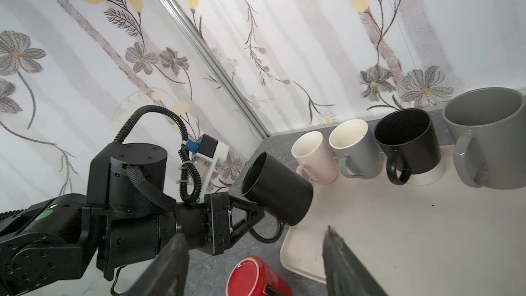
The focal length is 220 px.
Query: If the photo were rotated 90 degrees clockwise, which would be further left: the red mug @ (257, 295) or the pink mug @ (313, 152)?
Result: the red mug
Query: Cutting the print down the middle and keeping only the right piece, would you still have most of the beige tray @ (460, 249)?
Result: yes
